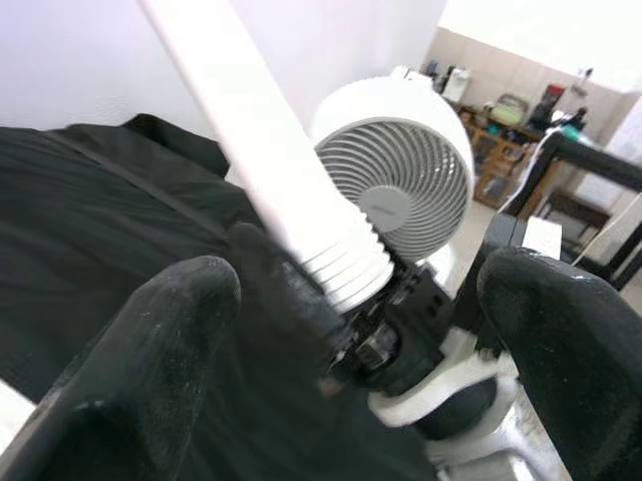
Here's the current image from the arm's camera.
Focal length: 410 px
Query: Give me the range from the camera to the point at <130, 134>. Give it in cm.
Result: 58.7
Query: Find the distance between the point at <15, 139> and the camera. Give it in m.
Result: 0.475
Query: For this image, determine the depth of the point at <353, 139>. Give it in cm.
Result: 53.4
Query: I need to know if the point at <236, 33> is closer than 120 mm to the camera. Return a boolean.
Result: false
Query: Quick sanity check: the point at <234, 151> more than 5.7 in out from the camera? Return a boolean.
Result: true
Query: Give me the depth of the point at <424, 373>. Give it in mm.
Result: 171
